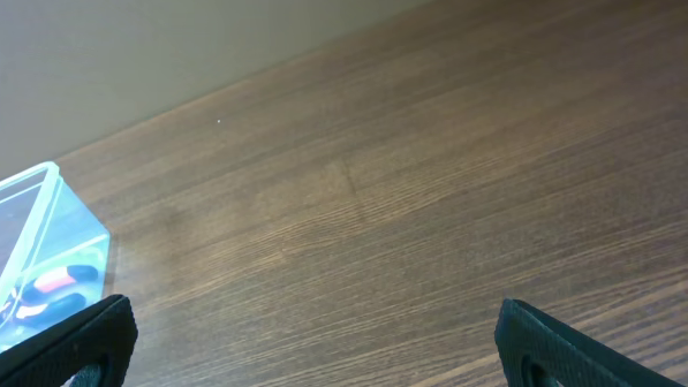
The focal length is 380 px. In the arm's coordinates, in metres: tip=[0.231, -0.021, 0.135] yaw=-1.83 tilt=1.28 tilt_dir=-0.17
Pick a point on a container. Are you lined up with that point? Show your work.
Container: pixel (28, 235)
Spot straight below the gripper: below the picture
Error right in the picture ≈ -0.235 m
Error up in the picture ≈ 0.123 m
Picture right, in the arm's axes = (cos(yaw), sin(yaw)) = (cos(-1.83), sin(-1.83)) = (-0.256, -0.967)
Picture up, in the arm's axes = (-sin(yaw), cos(yaw)) = (0.967, -0.256)
Move = error right · picture right + error up · picture up = -0.235 · (-0.256, -0.967) + 0.123 · (0.967, -0.256) = (0.179, 0.196) m
Target = tip + move = (0.231, -0.021) + (0.179, 0.196) = (0.410, 0.175) m
Distance to move = √(0.179² + 0.196²) = 0.265 m
Lined up (within 0.02 m)? 0.265 ≥ 0.02, so no
